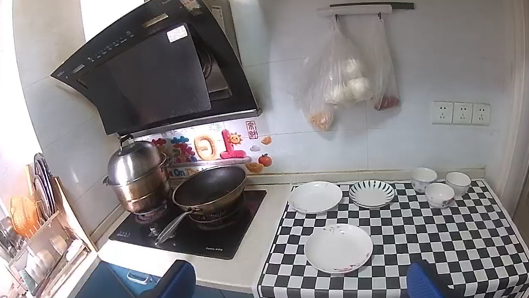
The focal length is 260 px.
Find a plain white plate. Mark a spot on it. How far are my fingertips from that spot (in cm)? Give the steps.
Where the fingertips would meet: at (299, 253), depth: about 13.1 cm
Plain white plate: at (315, 197), depth: about 106.7 cm
Ahead = object depth - fingertip depth = 106.7 - 13.1 = 93.6 cm
Right of the fingertips: about 6.7 cm
Down from the fingertips: about 0.9 cm
Straight-line distance = sqrt(ahead^2 + right^2 + down^2) = sqrt(93.6^2 + 6.7^2 + 0.9^2) = 93.8 cm
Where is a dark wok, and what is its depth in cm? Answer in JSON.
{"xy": [210, 188], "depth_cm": 107.1}
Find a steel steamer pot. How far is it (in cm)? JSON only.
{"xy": [138, 176], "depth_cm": 95.1}
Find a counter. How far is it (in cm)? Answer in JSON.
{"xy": [231, 270], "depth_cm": 78.1}
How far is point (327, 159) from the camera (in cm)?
110.4
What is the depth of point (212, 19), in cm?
60.1
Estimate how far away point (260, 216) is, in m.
1.005
